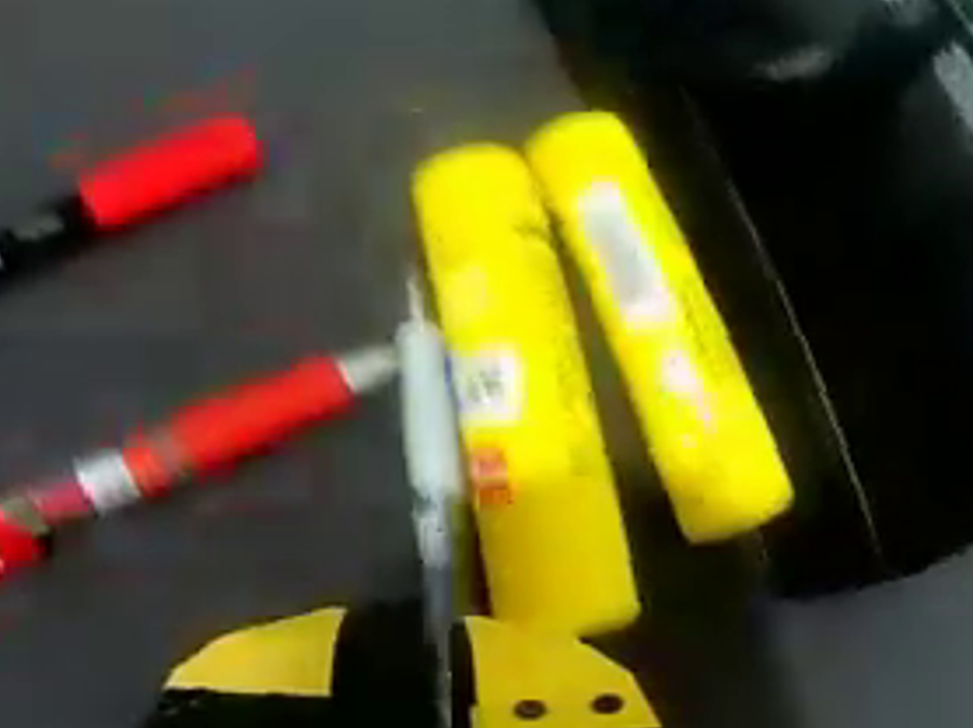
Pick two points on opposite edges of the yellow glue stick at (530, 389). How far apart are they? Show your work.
True size ≈ 2.7 cm
Edges: (457, 405), (584, 379)
Size in pixels = √((584 − 457)² + (405 − 379)²) = 130 px
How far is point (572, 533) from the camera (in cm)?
13.7
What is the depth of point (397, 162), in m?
0.20
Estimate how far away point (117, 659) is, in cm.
12.4
